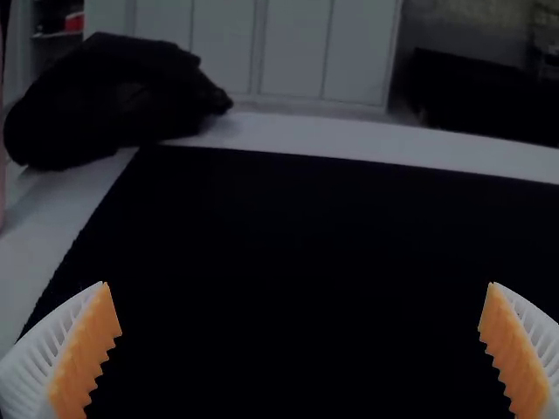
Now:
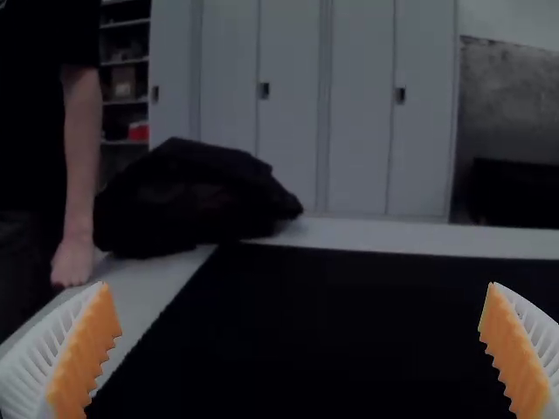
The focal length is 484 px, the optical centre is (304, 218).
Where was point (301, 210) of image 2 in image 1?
[231, 104]
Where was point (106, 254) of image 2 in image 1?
[24, 168]
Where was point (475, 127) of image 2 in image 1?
[418, 19]
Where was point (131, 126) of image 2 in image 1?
[67, 17]
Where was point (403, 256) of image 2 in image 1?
[343, 161]
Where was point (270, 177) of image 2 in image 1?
[197, 71]
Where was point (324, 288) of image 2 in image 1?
[254, 201]
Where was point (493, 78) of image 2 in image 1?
out of view
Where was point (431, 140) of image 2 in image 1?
[372, 28]
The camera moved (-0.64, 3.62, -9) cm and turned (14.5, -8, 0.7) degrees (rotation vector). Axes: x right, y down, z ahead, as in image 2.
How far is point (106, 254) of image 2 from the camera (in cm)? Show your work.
Match in image 1: (24, 168)
Lens distortion: too large to triangulate
Estimated depth ≈ 88.6 cm
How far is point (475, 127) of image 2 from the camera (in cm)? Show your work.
Match in image 1: (418, 19)
Lens distortion: too large to triangulate
Estimated depth ≈ 386.5 cm
